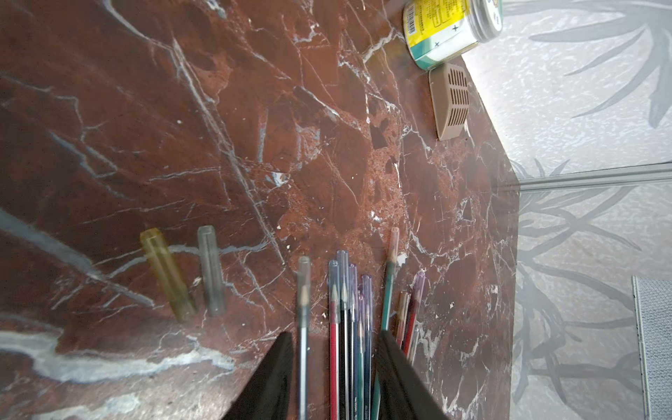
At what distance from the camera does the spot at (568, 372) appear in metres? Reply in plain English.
It's 0.56 m away.
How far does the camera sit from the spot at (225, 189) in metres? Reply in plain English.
Estimated at 0.14 m.
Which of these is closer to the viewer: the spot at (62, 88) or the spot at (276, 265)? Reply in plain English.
The nearer one is the spot at (62, 88).
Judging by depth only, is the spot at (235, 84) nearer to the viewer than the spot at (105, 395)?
no
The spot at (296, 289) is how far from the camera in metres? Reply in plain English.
Close to 0.18 m.
